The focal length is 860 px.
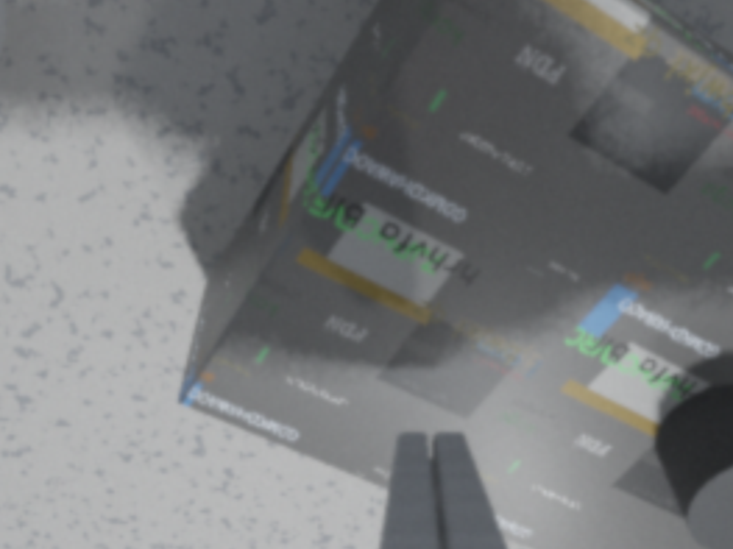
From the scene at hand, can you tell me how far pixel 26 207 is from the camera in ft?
0.562

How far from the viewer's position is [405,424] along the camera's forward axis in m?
0.153

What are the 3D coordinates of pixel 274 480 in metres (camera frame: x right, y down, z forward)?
(-0.023, 0.051, 0.215)

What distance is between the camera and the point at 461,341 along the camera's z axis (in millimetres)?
143

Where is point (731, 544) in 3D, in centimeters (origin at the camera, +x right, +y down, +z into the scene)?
(6.2, 4.6, 14.6)

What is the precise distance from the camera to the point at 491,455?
157 millimetres

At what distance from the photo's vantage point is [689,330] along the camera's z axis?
0.143m

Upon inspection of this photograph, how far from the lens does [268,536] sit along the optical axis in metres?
0.226

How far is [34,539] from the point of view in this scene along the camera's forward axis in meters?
0.224

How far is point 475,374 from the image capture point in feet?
0.482

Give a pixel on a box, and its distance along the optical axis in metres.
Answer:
(634, 274), 0.136 metres
